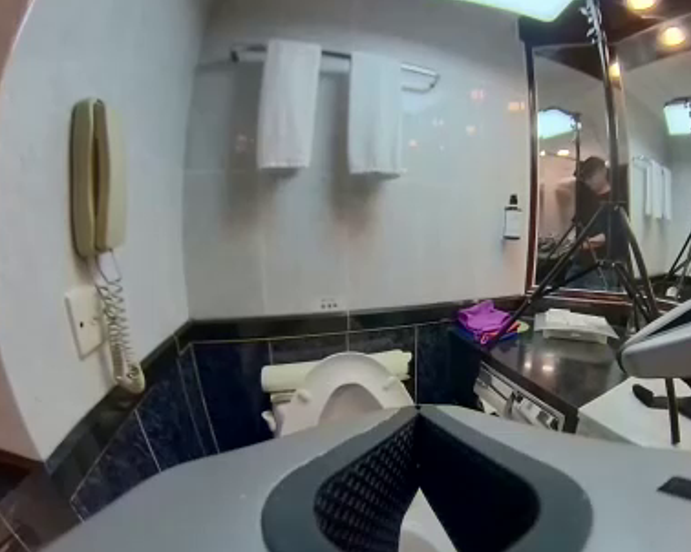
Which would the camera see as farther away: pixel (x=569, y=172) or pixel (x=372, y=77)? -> pixel (x=569, y=172)
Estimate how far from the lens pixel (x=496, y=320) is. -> 80.0 centimeters
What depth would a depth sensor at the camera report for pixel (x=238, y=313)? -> 79.3 centimeters
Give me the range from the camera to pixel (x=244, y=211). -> 75.3 centimeters
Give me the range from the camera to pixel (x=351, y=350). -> 85.8 centimeters
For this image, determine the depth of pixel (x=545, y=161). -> 85.6 centimeters
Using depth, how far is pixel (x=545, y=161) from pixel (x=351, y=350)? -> 103.0 centimeters
